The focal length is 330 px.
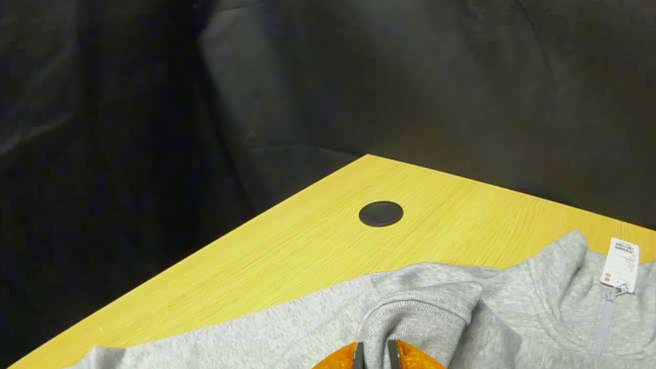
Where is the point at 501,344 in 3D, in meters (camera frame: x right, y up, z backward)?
(0.111, -0.120, -0.163)

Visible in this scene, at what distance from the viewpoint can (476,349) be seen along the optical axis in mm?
161

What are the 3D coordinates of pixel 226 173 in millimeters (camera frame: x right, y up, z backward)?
(-249, 33, -760)

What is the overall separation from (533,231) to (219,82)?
686 millimetres

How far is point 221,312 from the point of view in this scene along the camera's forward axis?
10.83 inches

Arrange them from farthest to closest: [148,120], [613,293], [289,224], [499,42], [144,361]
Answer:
1. [148,120]
2. [289,224]
3. [499,42]
4. [144,361]
5. [613,293]

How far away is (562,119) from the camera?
0.917 feet

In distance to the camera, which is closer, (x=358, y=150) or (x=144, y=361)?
(x=144, y=361)

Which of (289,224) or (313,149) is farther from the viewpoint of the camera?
(313,149)

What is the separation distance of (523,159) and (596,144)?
99 millimetres

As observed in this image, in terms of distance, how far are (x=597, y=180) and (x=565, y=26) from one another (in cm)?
20.5

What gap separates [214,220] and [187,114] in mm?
307

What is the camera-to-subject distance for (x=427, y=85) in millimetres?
391

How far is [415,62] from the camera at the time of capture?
0.385 meters

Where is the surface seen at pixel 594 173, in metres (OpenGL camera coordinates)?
(0.303, 0.020, -0.274)

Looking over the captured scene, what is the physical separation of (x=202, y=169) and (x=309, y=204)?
1.383 ft

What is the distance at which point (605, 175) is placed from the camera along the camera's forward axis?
0.264 metres

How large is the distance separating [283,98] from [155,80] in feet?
0.995

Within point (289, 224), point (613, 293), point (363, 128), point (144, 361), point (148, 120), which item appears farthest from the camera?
point (148, 120)

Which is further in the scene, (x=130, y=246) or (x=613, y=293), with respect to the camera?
(x=130, y=246)

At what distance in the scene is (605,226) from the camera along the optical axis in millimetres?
266

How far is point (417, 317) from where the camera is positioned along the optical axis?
0.146 metres

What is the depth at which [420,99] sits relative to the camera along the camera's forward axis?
411mm
